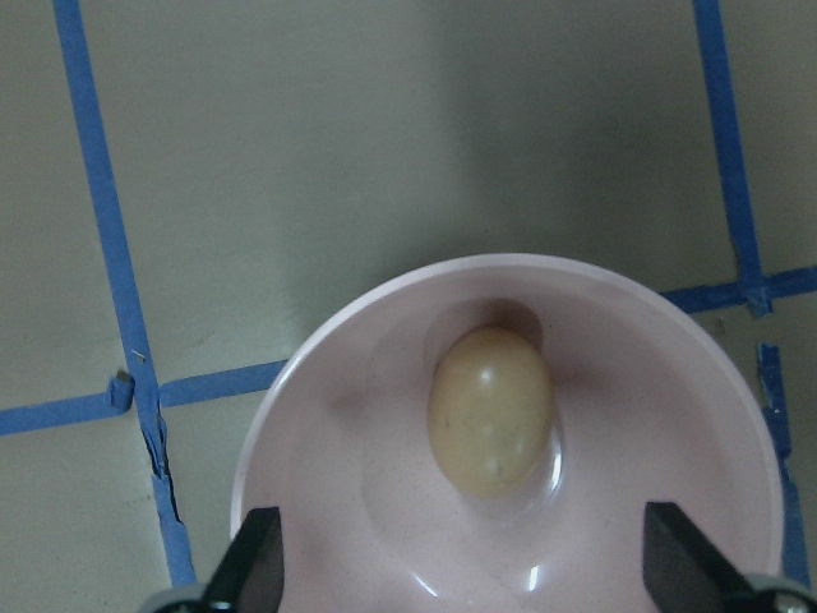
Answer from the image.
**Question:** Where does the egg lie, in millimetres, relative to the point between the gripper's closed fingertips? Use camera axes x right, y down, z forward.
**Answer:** 13, -25, 31

